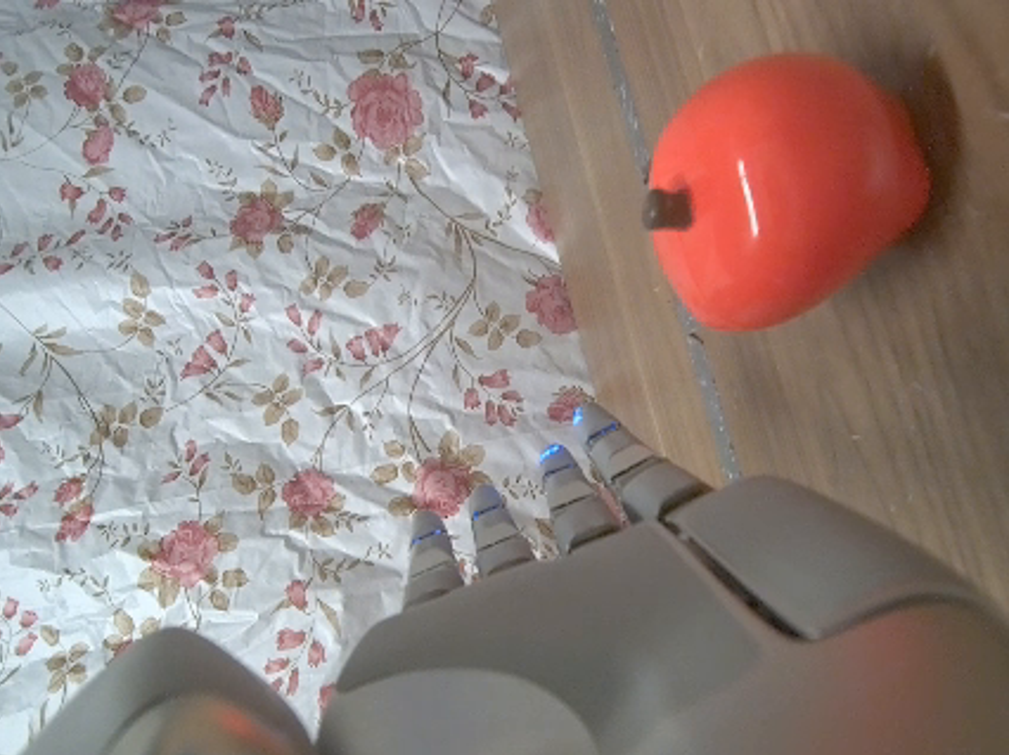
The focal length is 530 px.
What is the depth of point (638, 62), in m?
0.256
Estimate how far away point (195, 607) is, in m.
0.478
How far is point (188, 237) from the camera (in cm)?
55.7
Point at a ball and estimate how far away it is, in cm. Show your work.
Pixel: (789, 185)
Opposite edges: (710, 80), (845, 283)
Size in the image = √((845 - 710)² + (283 - 80)²) = 244 px
Physical size ≈ 5.0 cm
Distance = focal length · physical size / size in the image = 530 · 5.0 / 244 = 10.9 cm
